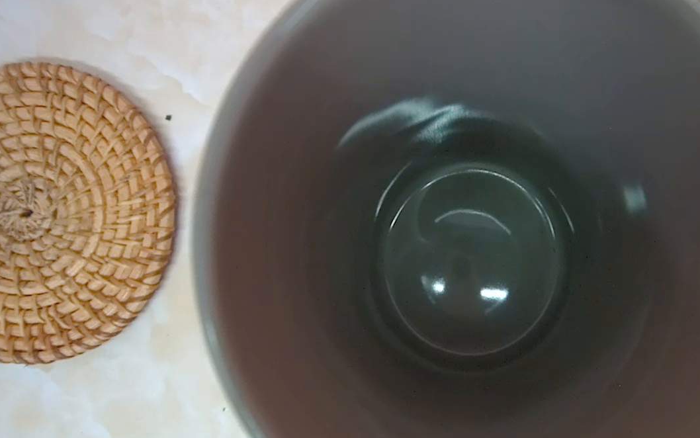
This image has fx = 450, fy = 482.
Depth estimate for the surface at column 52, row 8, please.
8.6 in
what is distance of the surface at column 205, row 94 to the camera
7.9 in
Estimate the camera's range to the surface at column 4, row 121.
8.4 in
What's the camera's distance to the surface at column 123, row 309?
7.5 in
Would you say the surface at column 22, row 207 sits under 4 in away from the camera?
no
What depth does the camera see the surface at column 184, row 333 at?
7.5 in
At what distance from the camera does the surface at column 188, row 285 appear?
7.6 in
